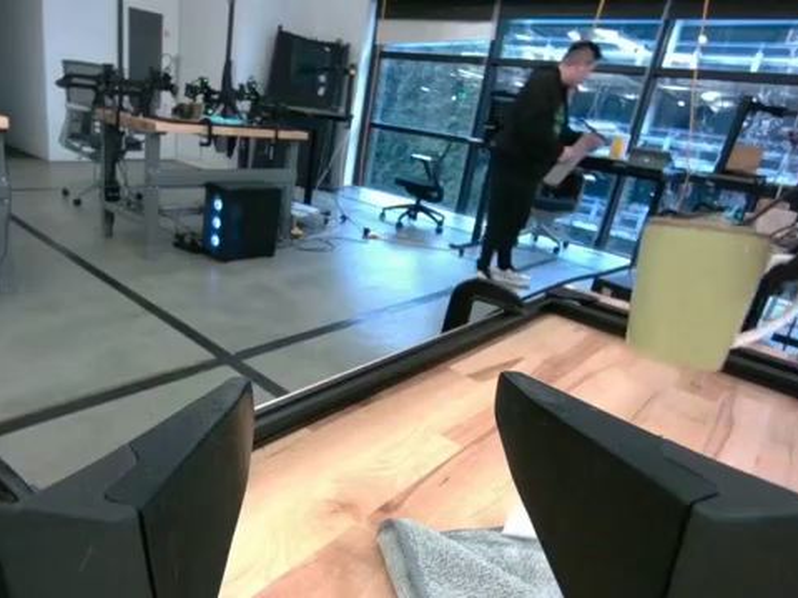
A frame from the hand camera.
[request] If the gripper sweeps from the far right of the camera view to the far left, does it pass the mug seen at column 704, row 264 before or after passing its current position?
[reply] Before.
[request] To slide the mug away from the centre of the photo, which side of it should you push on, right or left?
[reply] Left.
